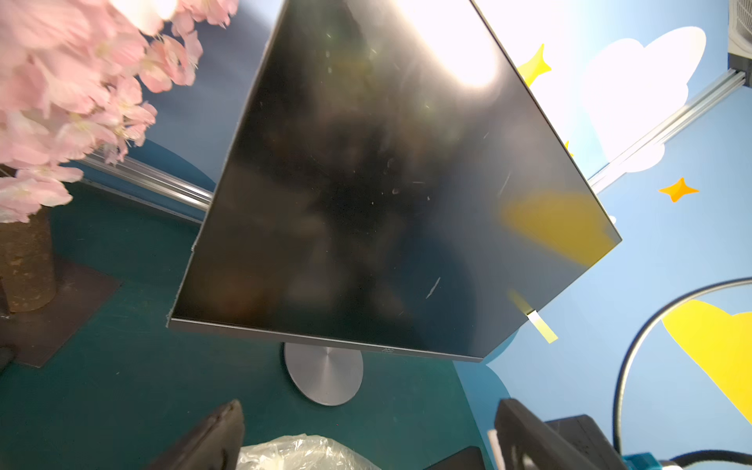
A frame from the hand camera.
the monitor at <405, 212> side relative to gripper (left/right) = right
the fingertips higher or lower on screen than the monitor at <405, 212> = lower
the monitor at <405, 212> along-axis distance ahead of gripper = 19.8 centimetres
